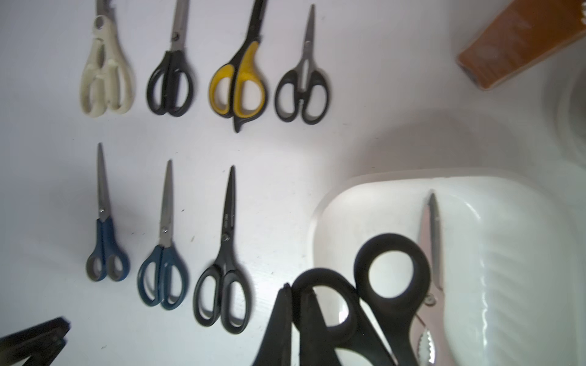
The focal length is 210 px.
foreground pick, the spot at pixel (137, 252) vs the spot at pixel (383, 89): the spot at pixel (383, 89)
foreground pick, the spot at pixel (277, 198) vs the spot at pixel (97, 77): the spot at pixel (277, 198)
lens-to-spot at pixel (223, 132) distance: 23.7 cm
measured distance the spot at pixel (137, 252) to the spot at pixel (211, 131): 17.6 cm
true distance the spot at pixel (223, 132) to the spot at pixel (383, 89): 17.4 cm
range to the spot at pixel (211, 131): 24.0 cm
